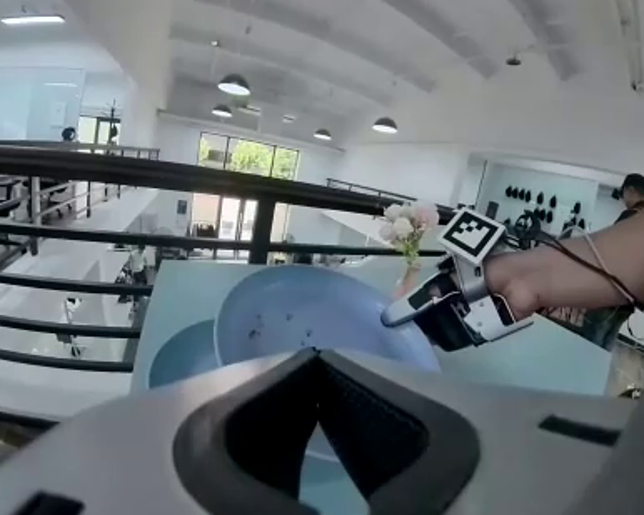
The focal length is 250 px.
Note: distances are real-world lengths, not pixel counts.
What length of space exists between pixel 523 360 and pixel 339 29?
199.90 inches

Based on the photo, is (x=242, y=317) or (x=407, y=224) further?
(x=407, y=224)

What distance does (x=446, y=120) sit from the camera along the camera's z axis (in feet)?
14.541

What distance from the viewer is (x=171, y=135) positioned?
5.460 meters

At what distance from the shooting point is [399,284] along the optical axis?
64.8 cm

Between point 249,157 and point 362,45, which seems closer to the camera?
point 362,45

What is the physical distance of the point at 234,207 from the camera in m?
6.645

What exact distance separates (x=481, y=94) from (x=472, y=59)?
79.4 centimetres

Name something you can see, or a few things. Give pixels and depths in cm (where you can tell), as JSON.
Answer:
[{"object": "plates", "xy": [307, 317], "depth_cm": 32.7}, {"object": "black railing", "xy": [25, 164]}]

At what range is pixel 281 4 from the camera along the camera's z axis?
9.195 feet

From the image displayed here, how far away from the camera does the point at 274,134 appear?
619.7cm

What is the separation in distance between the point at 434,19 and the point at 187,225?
7239 mm

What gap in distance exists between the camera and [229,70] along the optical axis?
482.7 centimetres

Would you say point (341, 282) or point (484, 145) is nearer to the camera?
point (341, 282)

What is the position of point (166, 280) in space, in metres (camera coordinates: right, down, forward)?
(-0.363, 0.062, 0.533)

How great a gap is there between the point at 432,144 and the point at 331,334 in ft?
18.298

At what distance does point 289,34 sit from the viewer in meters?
3.479

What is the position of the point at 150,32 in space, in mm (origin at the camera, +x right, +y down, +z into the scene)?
(-2731, -3513, 2550)
